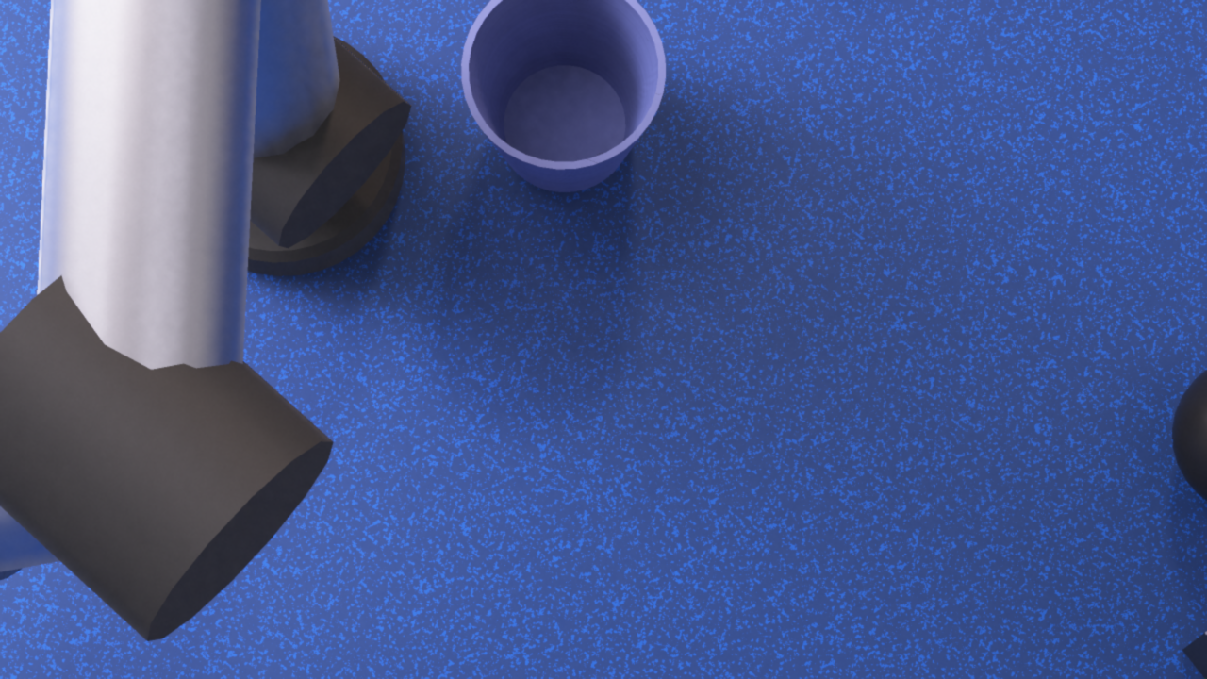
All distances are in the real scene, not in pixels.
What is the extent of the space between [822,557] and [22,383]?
1.932 ft

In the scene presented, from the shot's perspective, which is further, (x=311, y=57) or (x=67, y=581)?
(x=67, y=581)

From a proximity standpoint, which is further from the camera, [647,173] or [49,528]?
[647,173]

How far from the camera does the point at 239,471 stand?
1.07 metres

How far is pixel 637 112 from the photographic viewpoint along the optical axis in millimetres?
1599

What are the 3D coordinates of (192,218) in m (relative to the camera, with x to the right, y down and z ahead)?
(-0.116, -0.034, 1.086)

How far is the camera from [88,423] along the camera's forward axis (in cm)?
107.6

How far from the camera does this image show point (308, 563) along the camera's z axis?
1603mm

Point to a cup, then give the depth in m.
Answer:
(563, 85), 1.639 m

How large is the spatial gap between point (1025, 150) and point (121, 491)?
25.86 inches

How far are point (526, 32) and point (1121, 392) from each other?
0.958ft

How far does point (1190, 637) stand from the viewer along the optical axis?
1599 millimetres

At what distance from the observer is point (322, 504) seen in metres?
1.61

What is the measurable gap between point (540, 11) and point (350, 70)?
9.9 cm

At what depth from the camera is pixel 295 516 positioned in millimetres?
1607

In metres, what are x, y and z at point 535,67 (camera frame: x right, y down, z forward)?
(-0.029, -0.116, 1.635)

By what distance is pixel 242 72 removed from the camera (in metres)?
1.09
